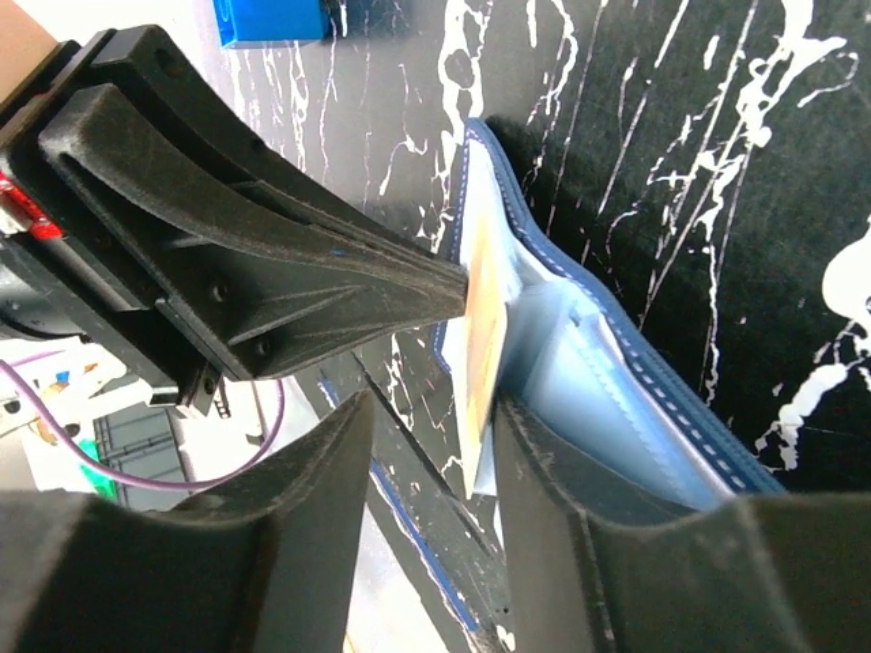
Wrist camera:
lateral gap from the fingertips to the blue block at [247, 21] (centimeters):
left: 7.6
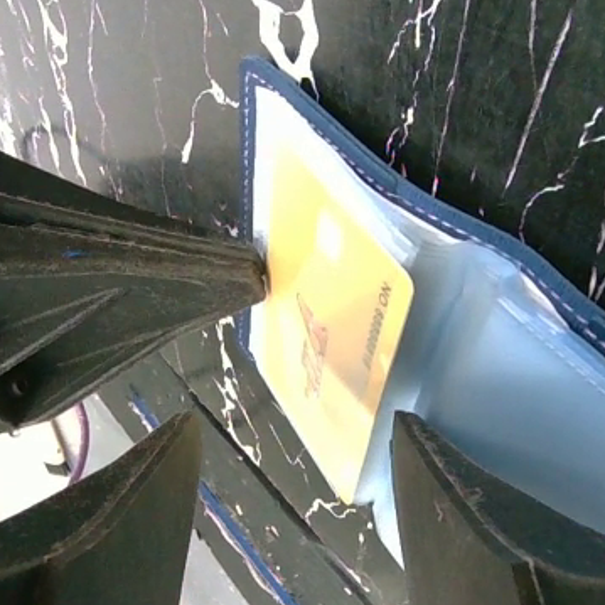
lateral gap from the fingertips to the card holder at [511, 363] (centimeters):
right: 3.8
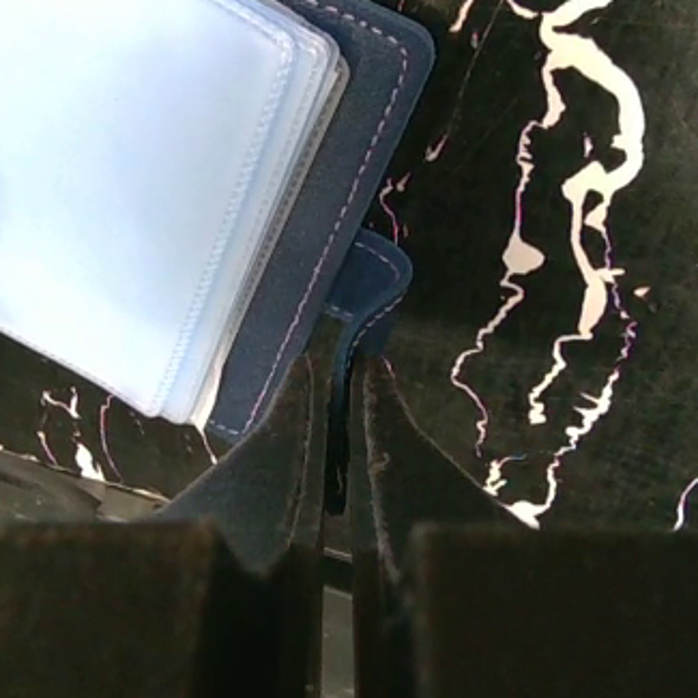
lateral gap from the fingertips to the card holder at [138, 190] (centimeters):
left: 3.6
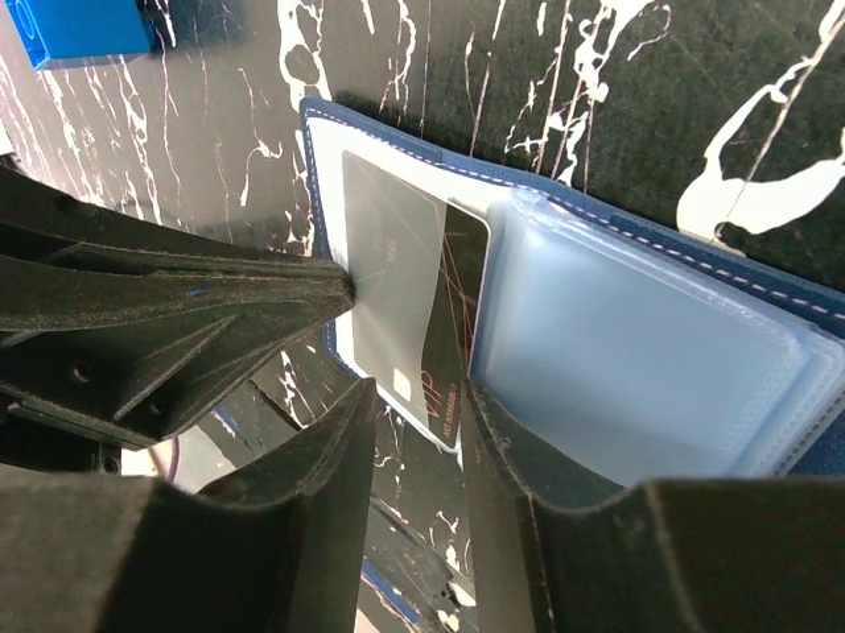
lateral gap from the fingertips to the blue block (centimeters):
left: 13.4
